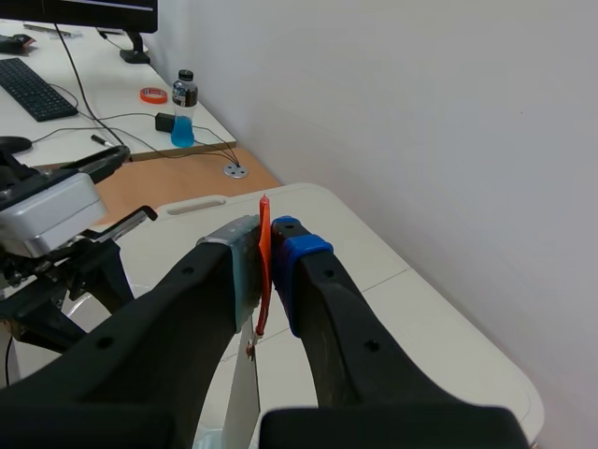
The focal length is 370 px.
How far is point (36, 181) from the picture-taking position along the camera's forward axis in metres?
0.19

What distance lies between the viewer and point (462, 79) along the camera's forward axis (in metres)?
0.62

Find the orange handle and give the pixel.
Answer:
(263, 266)

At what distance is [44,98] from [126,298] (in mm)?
1141

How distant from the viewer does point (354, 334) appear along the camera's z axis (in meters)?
0.07

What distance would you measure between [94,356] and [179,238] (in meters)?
0.52

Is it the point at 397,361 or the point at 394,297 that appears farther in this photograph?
the point at 394,297

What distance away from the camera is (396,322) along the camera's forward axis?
0.54 m

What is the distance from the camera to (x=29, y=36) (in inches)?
55.54

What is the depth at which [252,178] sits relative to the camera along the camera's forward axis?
110.4 cm

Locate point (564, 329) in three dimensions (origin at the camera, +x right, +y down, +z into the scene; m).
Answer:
(0.428, 0.177, 0.592)

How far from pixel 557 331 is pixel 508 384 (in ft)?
0.55

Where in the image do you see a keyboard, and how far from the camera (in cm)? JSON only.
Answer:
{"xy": [34, 90], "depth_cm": 110.8}

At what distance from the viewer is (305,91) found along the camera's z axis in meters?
0.93

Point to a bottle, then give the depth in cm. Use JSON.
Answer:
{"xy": [182, 123], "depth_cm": 108.9}

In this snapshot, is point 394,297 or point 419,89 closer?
point 394,297

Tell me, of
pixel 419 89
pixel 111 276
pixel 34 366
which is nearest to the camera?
pixel 111 276

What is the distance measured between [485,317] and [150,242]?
0.61 m

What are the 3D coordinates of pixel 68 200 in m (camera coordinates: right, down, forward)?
(-0.121, -0.011, 0.185)

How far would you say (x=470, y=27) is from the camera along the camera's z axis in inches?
23.31
